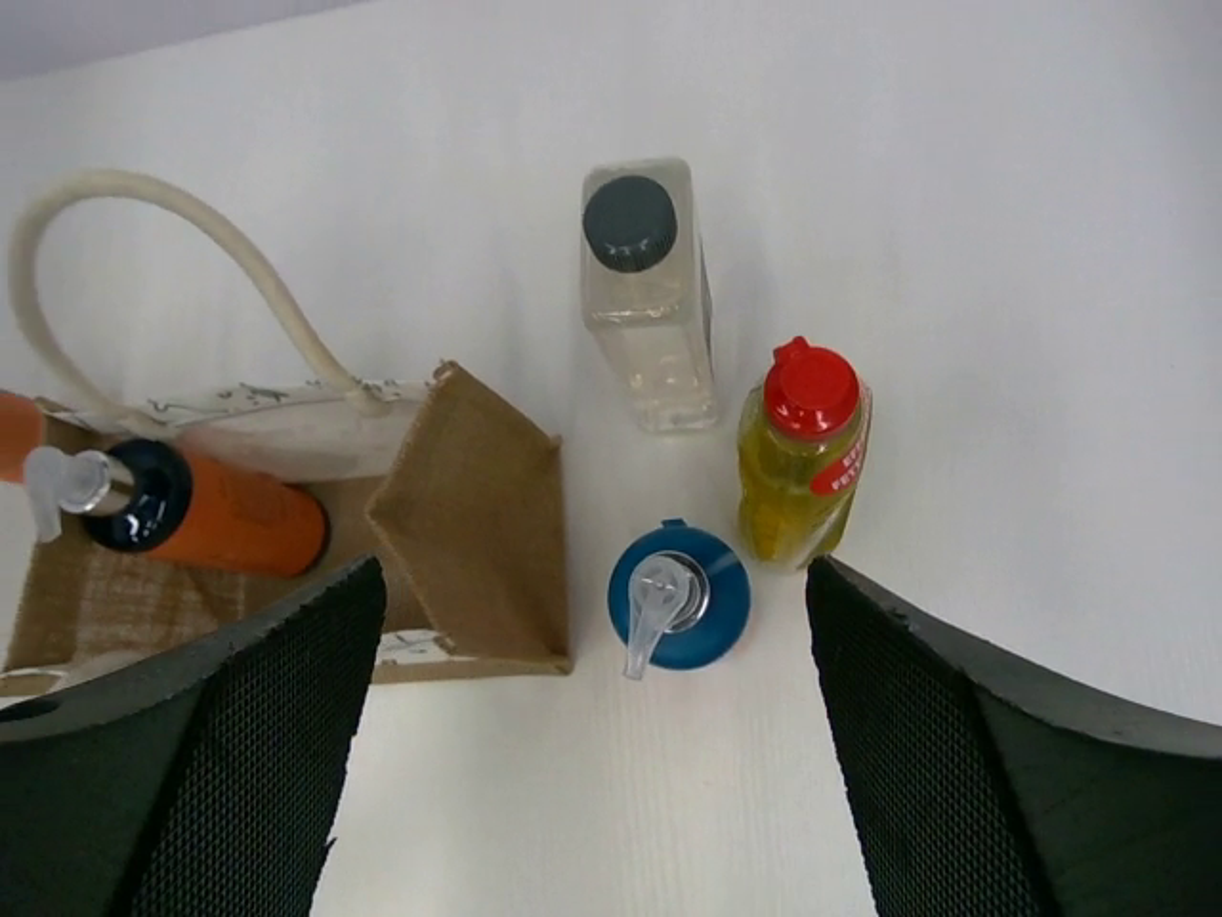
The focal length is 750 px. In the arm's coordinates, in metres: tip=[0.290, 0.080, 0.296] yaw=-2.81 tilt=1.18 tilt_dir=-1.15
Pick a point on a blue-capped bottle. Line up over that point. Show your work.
Blue-capped bottle: pixel (680, 587)
Spot straight below the gripper: (664, 617)
Offset right in the picture ≈ 0.005 m
Offset up in the picture ≈ 0.010 m
Picture right, in the arm's axes = (cos(yaw), sin(yaw)) = (cos(-2.81), sin(-2.81)) = (-0.946, -0.326)
Picture up, in the arm's axes = (-sin(yaw), cos(yaw)) = (0.326, -0.946)
Move = offset right × picture right + offset up × picture up = 0.005 × (-0.946, -0.326) + 0.010 × (0.326, -0.946) = (-0.001, -0.011) m
New position = tip + move = (0.290, 0.080) + (-0.001, -0.011) = (0.289, 0.069) m
Distance to move = √((-0.001)² + (-0.011)²) = 0.011 m
Lined up already (within 0.02 m)? 0.011 < 0.02, so yes
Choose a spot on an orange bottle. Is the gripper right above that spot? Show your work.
Orange bottle: pixel (159, 501)
Spot straight below the gripper: (664, 617)
Offset right in the picture ≈ -0.243 m
Offset up in the picture ≈ 0.062 m
Picture right, in the arm's axes = (cos(yaw), sin(yaw)) = (cos(-2.81), sin(-2.81)) = (-0.946, -0.326)
Picture up, in the arm's axes = (-sin(yaw), cos(yaw)) = (0.326, -0.946)
Move = offset right × picture right + offset up × picture up = -0.243 × (-0.946, -0.326) + 0.062 × (0.326, -0.946) = (0.250, 0.021) m
New position = tip + move = (0.290, 0.080) + (0.250, 0.021) = (0.540, 0.101) m
Distance to move = √(0.250² + 0.021²) = 0.251 m
Lined up (within 0.02 m)? 0.251 ≥ 0.02, so no
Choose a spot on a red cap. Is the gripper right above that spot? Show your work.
Red cap: pixel (812, 390)
Spot straight below the gripper: (664, 617)
Offset right in the picture ≈ 0.051 m
Offset up in the picture ≈ 0.066 m
Picture right, in the arm's axes = (cos(yaw), sin(yaw)) = (cos(-2.81), sin(-2.81)) = (-0.946, -0.326)
Picture up, in the arm's axes = (-sin(yaw), cos(yaw)) = (0.326, -0.946)
Move = offset right × picture right + offset up × picture up = 0.051 × (-0.946, -0.326) + 0.066 × (0.326, -0.946) = (-0.027, -0.079) m
New position = tip + move = (0.290, 0.080) + (-0.027, -0.079) = (0.263, 0.001) m
Distance to move = √((-0.027)² + (-0.079)²) = 0.083 m
Lined up (within 0.02 m)? 0.083 ≥ 0.02, so no
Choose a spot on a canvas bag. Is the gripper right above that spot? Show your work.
Canvas bag: pixel (461, 514)
Spot straight below the gripper: (664, 617)
Offset right in the picture ≈ -0.107 m
Offset up in the picture ≈ 0.058 m
Picture right, in the arm's axes = (cos(yaw), sin(yaw)) = (cos(-2.81), sin(-2.81)) = (-0.946, -0.326)
Picture up, in the arm's axes = (-sin(yaw), cos(yaw)) = (0.326, -0.946)
Move = offset right × picture right + offset up × picture up = -0.107 × (-0.946, -0.326) + 0.058 × (0.326, -0.946) = (0.120, -0.020) m
New position = tip + move = (0.290, 0.080) + (0.120, -0.020) = (0.410, 0.060) m
Distance to move = √(0.120² + (-0.020)²) = 0.122 m
Lined up (within 0.02 m)? 0.122 ≥ 0.02, so no
